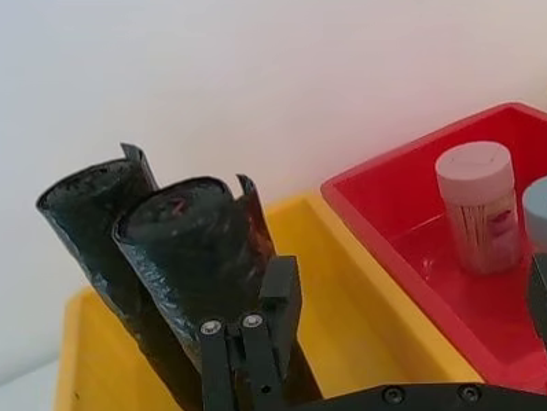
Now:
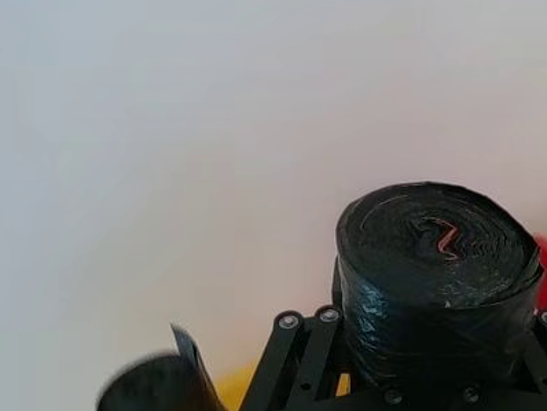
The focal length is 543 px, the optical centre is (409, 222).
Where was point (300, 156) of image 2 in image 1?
[275, 71]
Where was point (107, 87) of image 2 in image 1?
out of view
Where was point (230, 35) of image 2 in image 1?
out of view
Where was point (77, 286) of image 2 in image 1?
hidden
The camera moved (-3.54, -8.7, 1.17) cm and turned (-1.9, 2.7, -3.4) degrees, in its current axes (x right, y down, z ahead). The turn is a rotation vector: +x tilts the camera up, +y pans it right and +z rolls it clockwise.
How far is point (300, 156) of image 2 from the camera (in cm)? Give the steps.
In image 1: (275, 71)
Lens distortion: small
Corrected for the turn = (275, 71) rotated by (1.9, -2.7, 3.4) degrees = (256, 41)
Shift in y = 41 - 156 = -115 px
Pixels from centre = 41 - 222 = -181 px
Depth = (focal length * move down - pixels from centre * move ahead) / shift = (543 * (-8.7) - (-181) * 1.17) / (-115) = (-4724.1 - (-211.77)) / (-115) = -4512.33 / (-115) = 39.2 cm
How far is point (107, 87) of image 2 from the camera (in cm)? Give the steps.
In image 1: out of view, so can't triangulate
Estimated depth: about 30.9 cm
